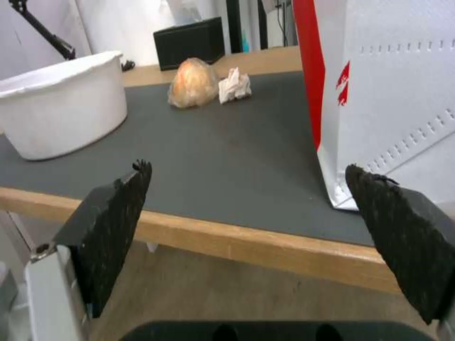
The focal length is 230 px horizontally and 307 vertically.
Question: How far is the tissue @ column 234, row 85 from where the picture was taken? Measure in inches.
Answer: ~16.4 inches

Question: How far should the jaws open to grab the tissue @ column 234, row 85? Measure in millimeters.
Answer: ~59 millimeters

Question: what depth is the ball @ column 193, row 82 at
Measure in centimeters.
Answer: ~42.7 centimeters

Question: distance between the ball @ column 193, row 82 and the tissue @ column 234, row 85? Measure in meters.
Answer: ~0.077 meters

